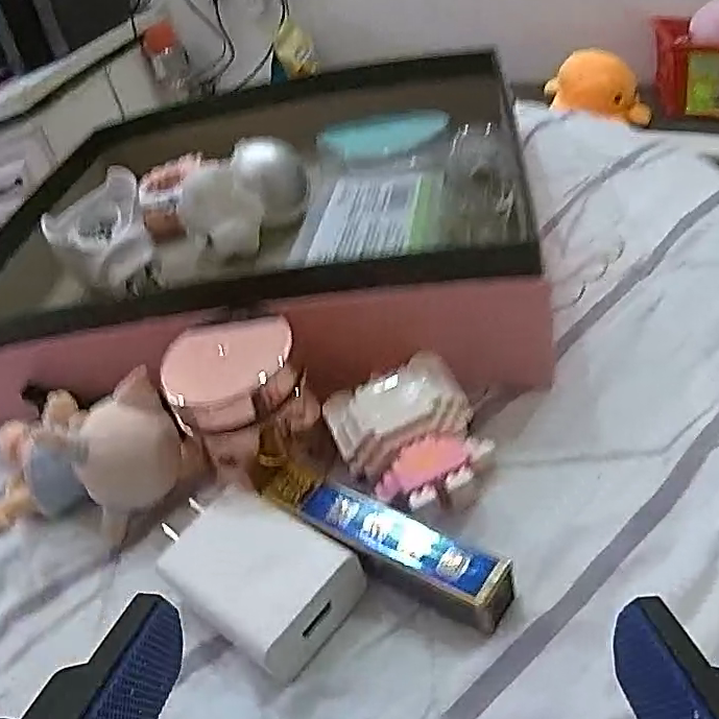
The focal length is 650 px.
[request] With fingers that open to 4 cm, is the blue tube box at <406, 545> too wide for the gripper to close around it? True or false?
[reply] false
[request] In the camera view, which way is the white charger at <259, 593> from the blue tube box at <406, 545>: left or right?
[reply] left
